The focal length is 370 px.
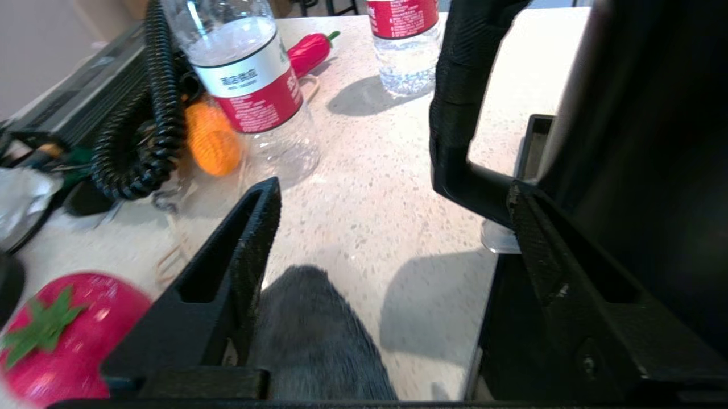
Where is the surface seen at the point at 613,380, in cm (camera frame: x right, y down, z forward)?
(4.8, 3.3, 6.9)

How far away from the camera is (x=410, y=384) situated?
0.669ft

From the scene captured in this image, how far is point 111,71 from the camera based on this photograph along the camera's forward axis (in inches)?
14.93

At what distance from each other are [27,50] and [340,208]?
1587 millimetres

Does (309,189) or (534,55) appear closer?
(309,189)

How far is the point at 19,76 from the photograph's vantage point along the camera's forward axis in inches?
49.17

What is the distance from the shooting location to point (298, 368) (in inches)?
7.33

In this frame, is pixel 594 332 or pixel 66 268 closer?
pixel 594 332

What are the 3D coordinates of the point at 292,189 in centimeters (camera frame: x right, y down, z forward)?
(-6.2, -1.8, 31.9)

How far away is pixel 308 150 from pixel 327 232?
8.6cm

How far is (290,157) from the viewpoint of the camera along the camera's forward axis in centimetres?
31.9

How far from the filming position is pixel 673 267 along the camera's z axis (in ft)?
0.465

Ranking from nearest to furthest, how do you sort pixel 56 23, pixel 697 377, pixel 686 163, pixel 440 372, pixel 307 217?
pixel 697 377, pixel 686 163, pixel 440 372, pixel 307 217, pixel 56 23

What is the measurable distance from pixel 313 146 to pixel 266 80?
0.086 m

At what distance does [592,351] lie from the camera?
0.076 m

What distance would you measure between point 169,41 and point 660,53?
1.276 feet

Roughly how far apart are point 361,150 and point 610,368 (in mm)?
284

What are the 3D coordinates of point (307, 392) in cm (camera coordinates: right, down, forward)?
(-2.7, 8.7, 17.5)

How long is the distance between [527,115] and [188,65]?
320 mm

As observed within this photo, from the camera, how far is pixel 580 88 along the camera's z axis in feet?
0.461

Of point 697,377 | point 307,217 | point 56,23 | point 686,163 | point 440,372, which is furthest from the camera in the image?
point 56,23

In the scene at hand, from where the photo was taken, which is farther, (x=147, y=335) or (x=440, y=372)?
(x=440, y=372)

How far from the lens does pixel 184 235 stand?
30.6cm
